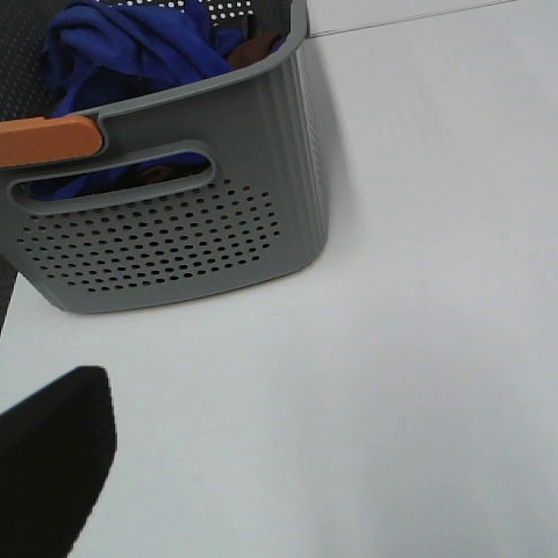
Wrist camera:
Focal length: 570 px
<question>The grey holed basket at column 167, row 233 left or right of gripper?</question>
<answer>left</answer>
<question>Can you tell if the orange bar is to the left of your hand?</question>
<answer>yep</answer>
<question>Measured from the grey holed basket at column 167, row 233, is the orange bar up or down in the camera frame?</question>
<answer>up</answer>
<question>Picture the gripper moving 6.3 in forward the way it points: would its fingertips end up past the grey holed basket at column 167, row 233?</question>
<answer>nope</answer>
